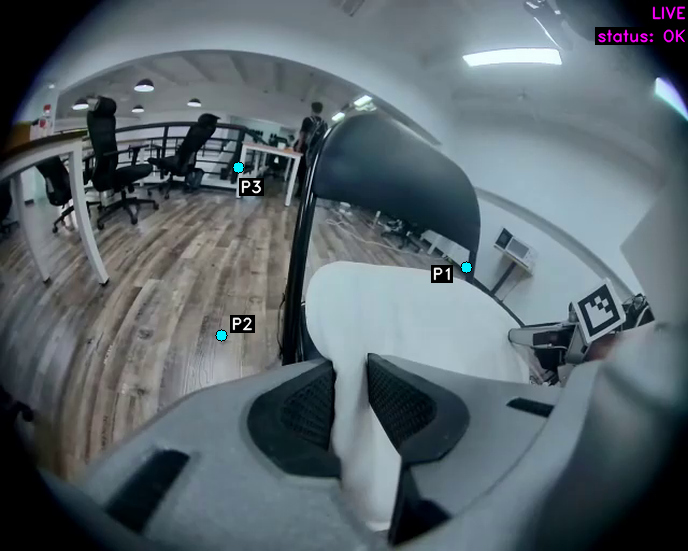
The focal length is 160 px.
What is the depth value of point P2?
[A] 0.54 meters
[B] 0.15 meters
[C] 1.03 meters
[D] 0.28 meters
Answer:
A
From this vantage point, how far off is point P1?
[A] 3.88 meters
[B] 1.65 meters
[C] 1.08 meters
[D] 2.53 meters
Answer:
D
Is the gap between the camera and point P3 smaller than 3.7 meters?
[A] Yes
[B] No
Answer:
A
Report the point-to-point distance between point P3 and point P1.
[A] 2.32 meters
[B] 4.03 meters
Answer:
B
